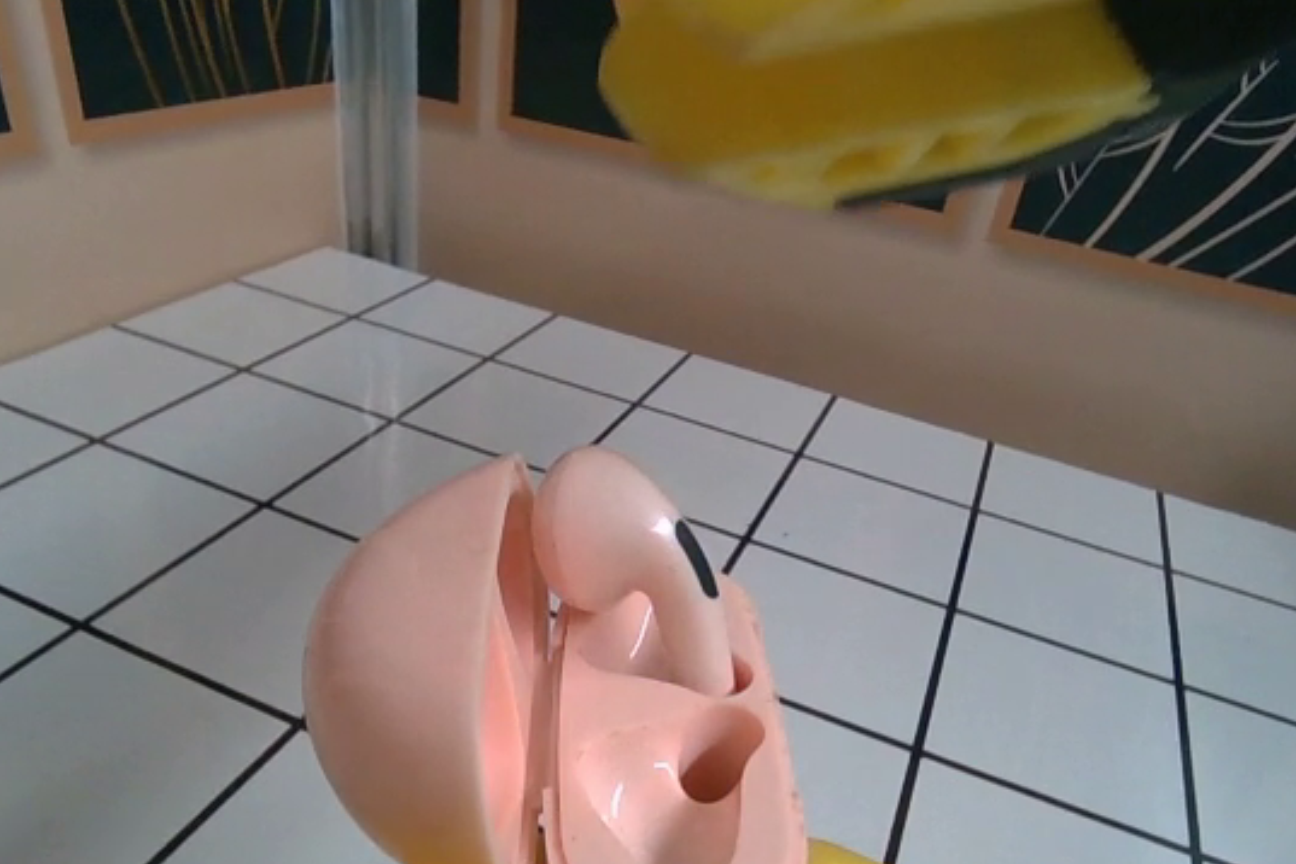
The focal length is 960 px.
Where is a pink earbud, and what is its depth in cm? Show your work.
Position in the image: (609, 534)
Endpoints: (546, 481), (732, 667)
Size in pixels = √((732 - 546)² + (667 - 481)²) = 263 px
True size ≈ 2.4 cm
Distance = focal length × true size / size in pixels = 960 × 2.4 / 263 = 8.8 cm
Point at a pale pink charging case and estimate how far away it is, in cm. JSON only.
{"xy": [459, 730], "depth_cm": 6.2}
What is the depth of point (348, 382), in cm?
54.1
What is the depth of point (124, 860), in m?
0.277
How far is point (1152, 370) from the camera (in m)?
0.594
